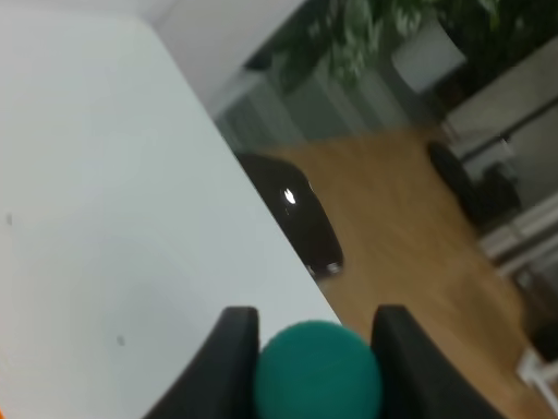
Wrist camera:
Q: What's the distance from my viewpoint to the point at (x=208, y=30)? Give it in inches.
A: Looks like 40.7 inches.
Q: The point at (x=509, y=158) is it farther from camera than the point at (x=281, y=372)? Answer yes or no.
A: yes
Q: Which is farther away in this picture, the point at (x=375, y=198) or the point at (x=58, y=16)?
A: The point at (x=375, y=198) sits farther back.
